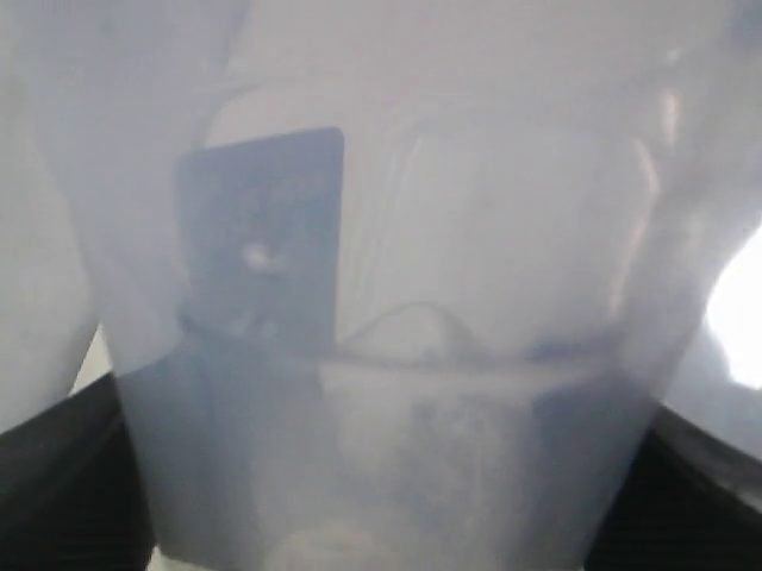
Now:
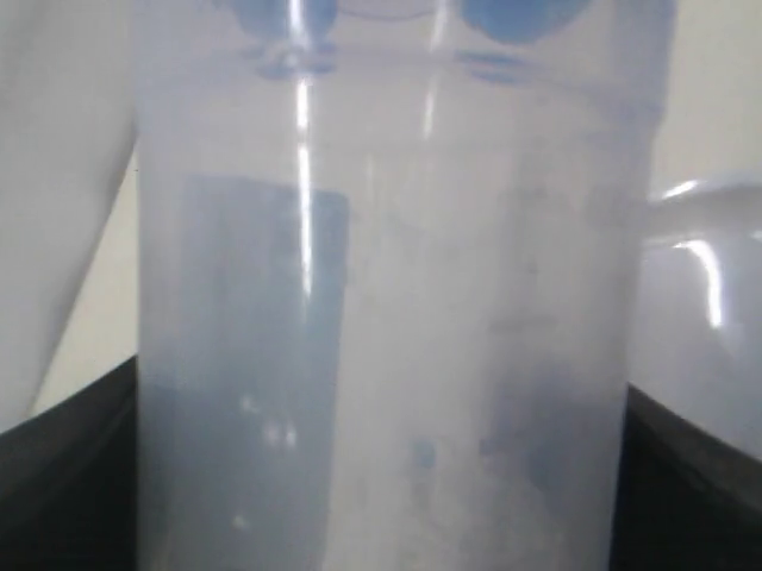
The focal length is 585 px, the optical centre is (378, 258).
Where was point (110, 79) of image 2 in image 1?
out of view
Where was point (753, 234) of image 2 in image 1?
out of view
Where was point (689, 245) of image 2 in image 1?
out of view
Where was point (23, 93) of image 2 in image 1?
out of view
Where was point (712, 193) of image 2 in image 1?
out of view
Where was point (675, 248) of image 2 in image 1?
out of view
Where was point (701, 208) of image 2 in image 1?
out of view
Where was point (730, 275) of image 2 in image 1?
out of view
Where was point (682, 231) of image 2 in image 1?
out of view
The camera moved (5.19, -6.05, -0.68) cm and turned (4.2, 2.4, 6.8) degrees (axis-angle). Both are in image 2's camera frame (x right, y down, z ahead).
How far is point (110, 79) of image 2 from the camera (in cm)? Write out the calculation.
Match in image 1: out of view, so can't triangulate
Estimated depth ≈ 50.6 cm
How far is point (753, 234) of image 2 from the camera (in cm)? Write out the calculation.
Match in image 1: out of view, so can't triangulate
Estimated depth ≈ 19.5 cm
